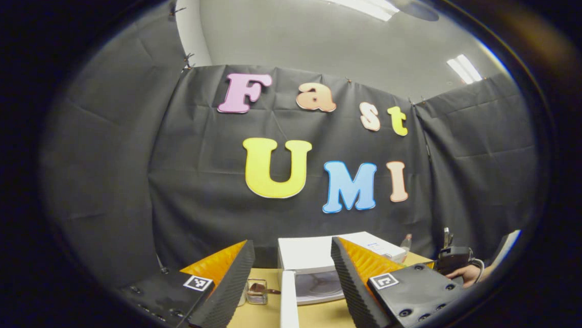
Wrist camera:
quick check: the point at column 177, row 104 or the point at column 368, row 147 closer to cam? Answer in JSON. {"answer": "point at column 177, row 104"}
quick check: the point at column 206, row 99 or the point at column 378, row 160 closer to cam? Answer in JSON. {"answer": "point at column 206, row 99"}
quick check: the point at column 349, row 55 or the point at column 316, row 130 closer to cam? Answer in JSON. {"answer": "point at column 316, row 130"}
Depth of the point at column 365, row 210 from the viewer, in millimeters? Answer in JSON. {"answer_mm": 884}
